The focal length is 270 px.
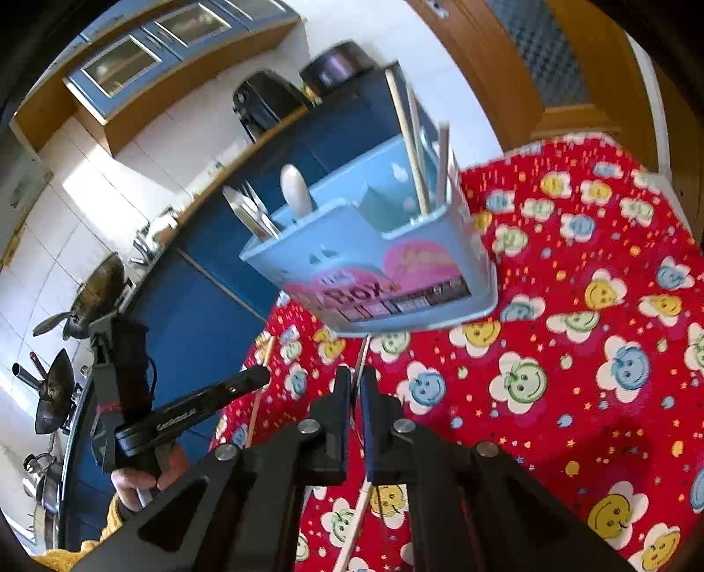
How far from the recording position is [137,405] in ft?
0.500

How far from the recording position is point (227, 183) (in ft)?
1.912

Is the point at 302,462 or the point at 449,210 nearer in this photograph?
the point at 302,462

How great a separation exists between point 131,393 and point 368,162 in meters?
0.259

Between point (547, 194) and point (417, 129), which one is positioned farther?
point (547, 194)

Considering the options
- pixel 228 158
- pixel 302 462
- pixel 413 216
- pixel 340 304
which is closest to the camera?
pixel 302 462

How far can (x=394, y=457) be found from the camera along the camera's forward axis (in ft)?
0.227

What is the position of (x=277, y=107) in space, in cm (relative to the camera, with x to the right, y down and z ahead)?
(-28.1, -74.1, 78.1)

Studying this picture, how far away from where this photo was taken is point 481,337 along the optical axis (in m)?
0.177

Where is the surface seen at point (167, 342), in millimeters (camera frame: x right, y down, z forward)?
(-450, 89, 540)

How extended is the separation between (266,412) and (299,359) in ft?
0.253

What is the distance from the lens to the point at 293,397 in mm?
279

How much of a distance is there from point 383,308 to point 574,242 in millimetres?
188

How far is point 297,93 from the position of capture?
2.673ft

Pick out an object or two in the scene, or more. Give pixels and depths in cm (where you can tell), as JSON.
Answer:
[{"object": "white handle", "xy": [296, 187], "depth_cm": 22.0}, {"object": "thin utensil handle", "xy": [361, 357]}]

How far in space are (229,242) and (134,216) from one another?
2.083ft

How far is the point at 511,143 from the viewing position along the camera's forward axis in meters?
0.954

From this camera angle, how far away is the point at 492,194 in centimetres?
27.4
